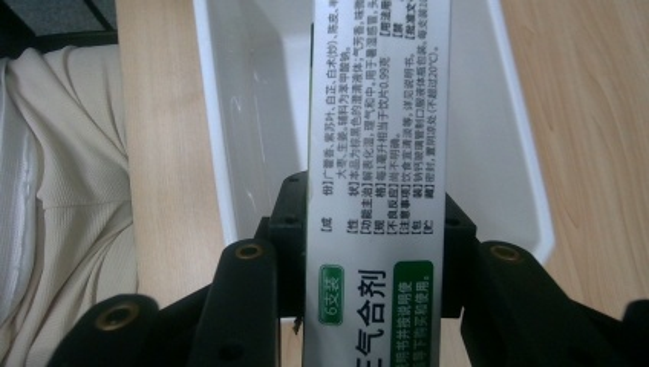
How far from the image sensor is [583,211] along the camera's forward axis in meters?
0.323

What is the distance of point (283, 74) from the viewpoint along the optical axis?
12.62 inches

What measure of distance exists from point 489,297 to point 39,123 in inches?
16.26

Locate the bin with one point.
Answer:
(253, 115)

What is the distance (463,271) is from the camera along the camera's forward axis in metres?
0.078

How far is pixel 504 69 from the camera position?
20.0 cm

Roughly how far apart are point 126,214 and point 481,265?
0.372 m

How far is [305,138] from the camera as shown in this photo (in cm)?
31.4

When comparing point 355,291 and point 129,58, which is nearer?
point 355,291

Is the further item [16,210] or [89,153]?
[89,153]

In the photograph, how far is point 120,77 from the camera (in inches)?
13.49

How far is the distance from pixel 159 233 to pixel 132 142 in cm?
8.7

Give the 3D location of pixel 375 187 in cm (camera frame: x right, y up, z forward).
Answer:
(1.1, -0.1, 7.1)

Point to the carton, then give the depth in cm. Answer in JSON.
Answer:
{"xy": [378, 153], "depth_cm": 7.1}

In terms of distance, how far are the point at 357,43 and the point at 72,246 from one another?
360 millimetres

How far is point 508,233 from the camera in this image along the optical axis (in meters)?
0.213

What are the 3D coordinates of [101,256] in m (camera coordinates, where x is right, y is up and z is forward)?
(-0.225, -0.074, 0.335)

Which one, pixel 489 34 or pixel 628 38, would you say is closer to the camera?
pixel 489 34

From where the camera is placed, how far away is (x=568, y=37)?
0.346m
